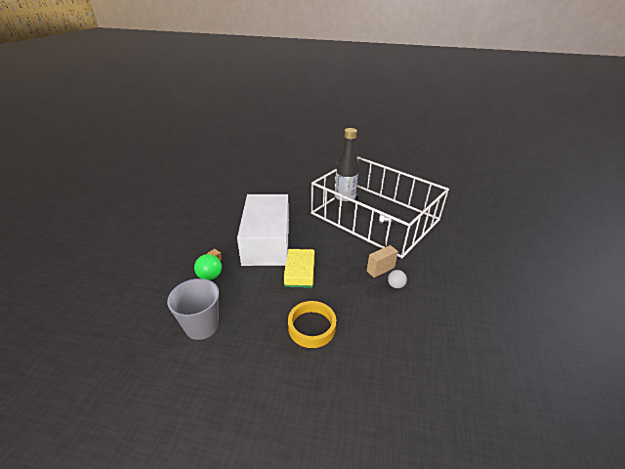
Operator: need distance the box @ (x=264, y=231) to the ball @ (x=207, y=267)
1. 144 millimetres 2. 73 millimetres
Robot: 1
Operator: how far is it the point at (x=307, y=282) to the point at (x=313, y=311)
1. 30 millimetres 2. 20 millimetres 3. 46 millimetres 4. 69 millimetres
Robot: 4
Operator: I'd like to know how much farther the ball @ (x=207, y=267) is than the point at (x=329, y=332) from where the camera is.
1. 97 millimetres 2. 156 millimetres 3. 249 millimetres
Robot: 1
